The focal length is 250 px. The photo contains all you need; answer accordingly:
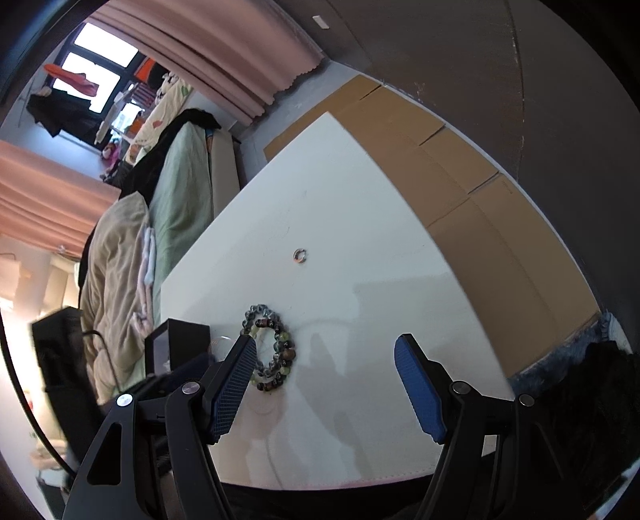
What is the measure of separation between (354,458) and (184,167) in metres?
0.955

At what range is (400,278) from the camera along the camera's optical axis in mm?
161

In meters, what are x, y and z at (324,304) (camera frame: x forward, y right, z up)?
(0.194, 0.001, -0.023)

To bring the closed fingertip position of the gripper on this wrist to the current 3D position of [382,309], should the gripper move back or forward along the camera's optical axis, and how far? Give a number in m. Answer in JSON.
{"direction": "forward", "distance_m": 0.035}

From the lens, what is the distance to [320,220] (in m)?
0.219

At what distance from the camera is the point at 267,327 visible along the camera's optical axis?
22.3 centimetres

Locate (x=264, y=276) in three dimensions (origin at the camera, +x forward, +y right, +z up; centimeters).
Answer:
(24.5, -6.0, -0.1)

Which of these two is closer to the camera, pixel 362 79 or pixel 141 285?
pixel 141 285

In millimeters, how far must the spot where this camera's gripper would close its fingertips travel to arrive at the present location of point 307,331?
70

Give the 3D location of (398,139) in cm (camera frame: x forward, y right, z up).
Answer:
(72.2, 25.3, 46.3)

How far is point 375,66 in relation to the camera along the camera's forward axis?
74.5cm

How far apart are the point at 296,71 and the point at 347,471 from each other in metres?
1.741

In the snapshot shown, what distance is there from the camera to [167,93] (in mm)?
998

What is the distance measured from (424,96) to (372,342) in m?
0.865

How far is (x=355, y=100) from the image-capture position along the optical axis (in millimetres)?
908

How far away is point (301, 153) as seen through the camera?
0.262 metres

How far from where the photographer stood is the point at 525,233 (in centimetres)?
44.1

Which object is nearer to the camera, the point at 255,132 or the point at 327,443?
the point at 327,443

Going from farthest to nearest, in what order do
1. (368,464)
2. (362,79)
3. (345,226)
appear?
1. (362,79)
2. (345,226)
3. (368,464)

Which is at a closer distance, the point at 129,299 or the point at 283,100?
the point at 129,299

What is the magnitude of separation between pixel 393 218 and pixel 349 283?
0.059 metres

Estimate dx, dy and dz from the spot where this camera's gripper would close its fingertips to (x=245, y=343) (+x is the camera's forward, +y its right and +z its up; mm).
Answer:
(-28, -35, 7)

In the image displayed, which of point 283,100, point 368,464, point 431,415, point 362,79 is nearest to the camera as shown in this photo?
point 431,415

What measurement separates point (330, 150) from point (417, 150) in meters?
0.586

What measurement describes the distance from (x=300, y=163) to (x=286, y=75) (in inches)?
57.02

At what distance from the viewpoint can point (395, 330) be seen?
0.154 metres

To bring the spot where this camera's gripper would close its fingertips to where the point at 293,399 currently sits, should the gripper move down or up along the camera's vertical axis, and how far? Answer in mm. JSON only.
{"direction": "down", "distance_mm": 67}
